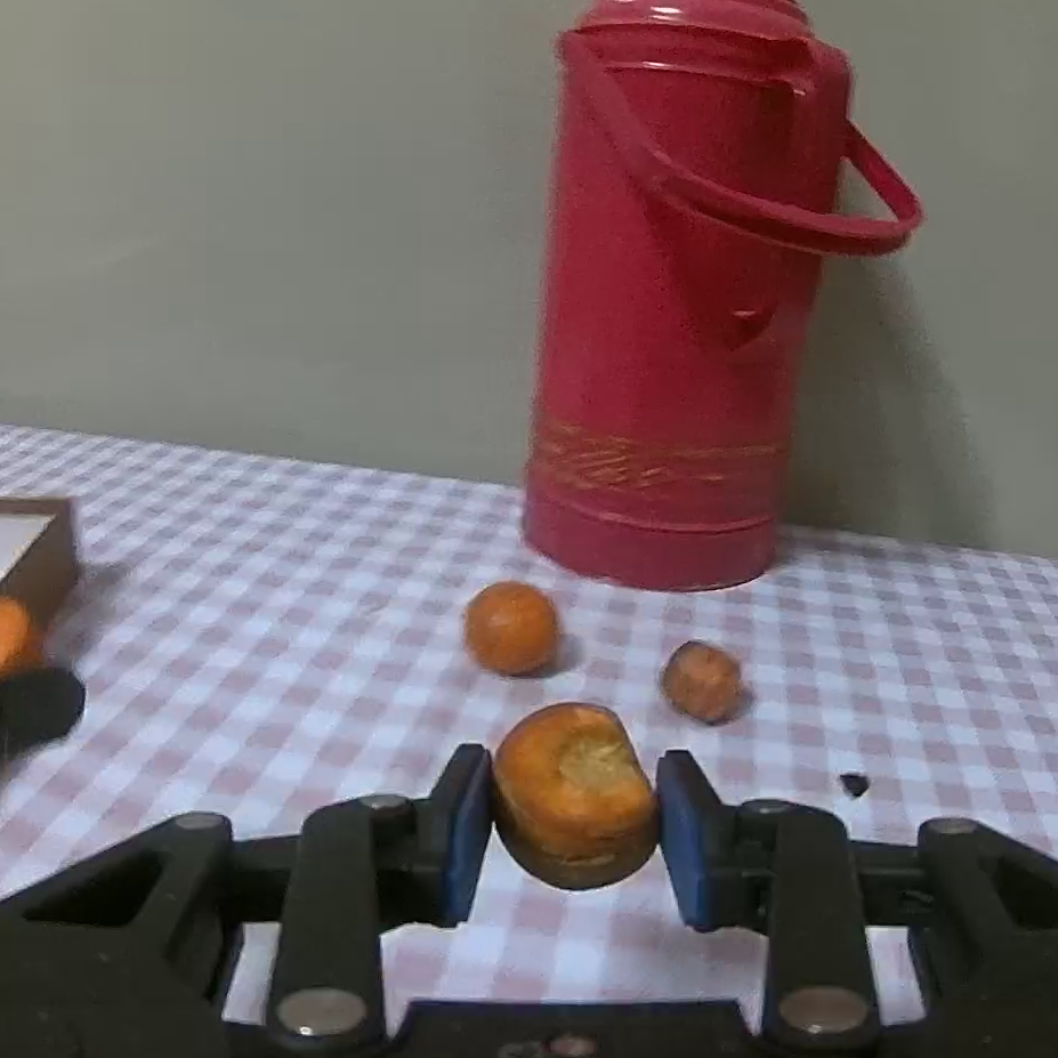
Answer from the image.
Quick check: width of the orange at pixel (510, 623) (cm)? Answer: 4.0
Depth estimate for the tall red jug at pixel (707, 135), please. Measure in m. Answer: 0.360
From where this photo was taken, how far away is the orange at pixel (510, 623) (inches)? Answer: 14.0
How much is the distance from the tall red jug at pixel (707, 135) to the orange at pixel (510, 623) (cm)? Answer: 24.3
